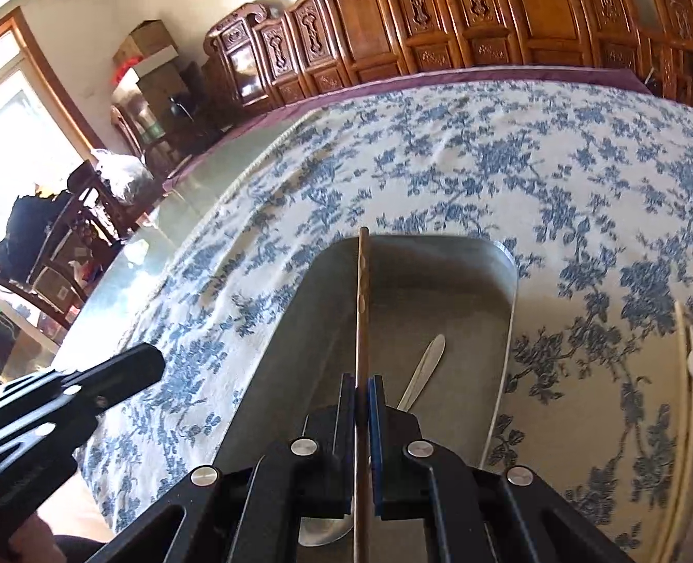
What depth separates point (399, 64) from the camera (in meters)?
1.04

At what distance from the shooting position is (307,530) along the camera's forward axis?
126 mm

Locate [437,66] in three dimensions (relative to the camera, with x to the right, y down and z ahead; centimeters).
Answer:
(33.1, -82.8, 97.5)

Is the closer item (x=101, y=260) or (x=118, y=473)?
(x=118, y=473)

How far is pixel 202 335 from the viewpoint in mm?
287

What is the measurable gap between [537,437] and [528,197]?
199 millimetres

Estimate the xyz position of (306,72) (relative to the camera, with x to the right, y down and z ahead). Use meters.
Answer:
(-0.193, -0.976, 1.250)

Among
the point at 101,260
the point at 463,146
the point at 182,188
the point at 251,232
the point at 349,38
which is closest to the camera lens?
the point at 463,146

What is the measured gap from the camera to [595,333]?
14.7cm

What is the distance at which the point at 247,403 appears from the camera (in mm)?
154

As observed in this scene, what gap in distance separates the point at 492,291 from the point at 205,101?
79.36 inches

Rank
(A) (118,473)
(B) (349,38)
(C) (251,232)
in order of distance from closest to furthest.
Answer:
(A) (118,473), (C) (251,232), (B) (349,38)

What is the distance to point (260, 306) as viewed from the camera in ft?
0.93

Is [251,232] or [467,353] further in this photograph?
[251,232]

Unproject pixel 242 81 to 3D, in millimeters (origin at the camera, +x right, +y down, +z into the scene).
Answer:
(-579, -1110, 1438)

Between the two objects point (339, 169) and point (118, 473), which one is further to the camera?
point (339, 169)

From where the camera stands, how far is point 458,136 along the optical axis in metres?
0.35

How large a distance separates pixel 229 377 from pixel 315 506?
20.2 cm

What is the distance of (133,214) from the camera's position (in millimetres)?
1414

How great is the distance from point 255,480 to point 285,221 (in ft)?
1.07

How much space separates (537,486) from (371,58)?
1.41m

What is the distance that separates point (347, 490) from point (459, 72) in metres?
1.17

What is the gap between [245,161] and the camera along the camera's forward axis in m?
0.61
